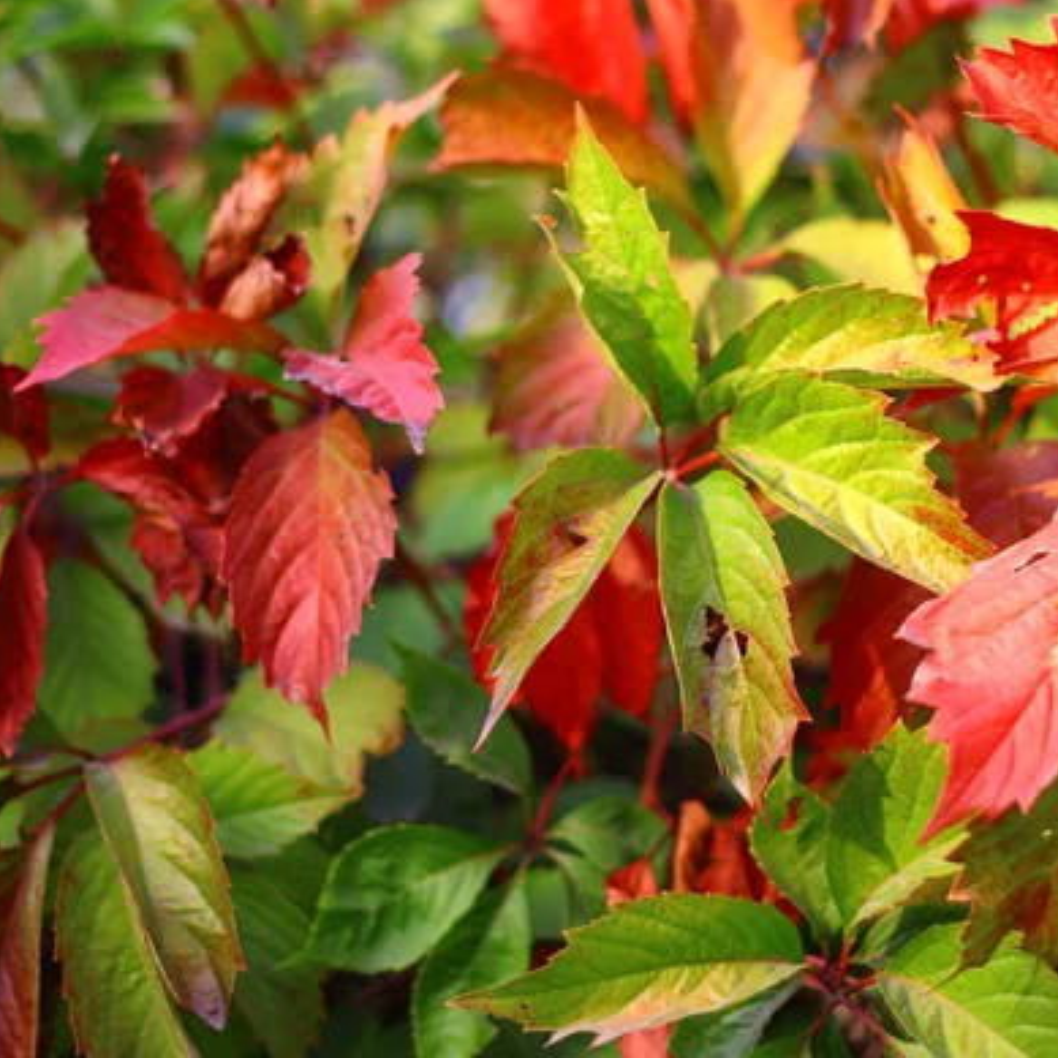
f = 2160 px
Q1. Before I do anything, I need to know how wide the dark red leaf seen at [305, 553] is. Tell me briefly.
A1. The dark red leaf seen at [305, 553] measures 3.9 cm across.

Q2. Depth of the dark red leaf seen at [305, 553] from the viewer? Use a full sentence.
A2. From the lens, the dark red leaf seen at [305, 553] is about 53.0 cm away.

Q3. The red leaf seen at [1053, 629] to the dark red leaf seen at [305, 553], how far? Use a full sentence.
A3. The Euclidean distance from the red leaf seen at [1053, 629] to the dark red leaf seen at [305, 553] measures 18.7 cm.

Q4. Guess how far the red leaf seen at [1053, 629] is from the lens. Use a full sentence.
A4. The red leaf seen at [1053, 629] has a depth from the camera of 44.7 cm.

